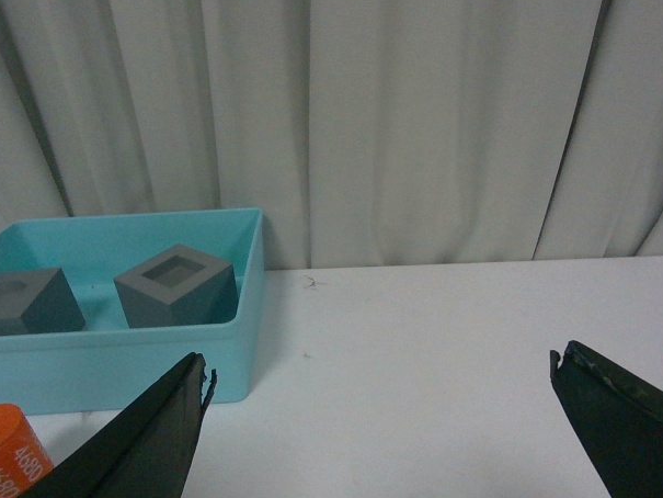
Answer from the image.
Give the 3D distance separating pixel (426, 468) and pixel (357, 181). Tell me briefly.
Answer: Taking depth into account, pixel (426, 468) and pixel (357, 181) are 33.1 centimetres apart.
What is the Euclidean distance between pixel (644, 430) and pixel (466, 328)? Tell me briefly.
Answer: The distance from pixel (644, 430) to pixel (466, 328) is 45.0 centimetres.
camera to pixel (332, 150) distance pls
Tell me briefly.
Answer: The distance between the lens and pixel (332, 150) is 52.0 centimetres.
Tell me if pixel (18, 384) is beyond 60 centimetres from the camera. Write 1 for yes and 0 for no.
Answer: 0
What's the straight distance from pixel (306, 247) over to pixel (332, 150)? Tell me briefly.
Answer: Measured in 3D, the distance from pixel (306, 247) to pixel (332, 150) is 15.1 centimetres.
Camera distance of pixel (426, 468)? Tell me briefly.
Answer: The camera is separated from pixel (426, 468) by 35.7 centimetres.
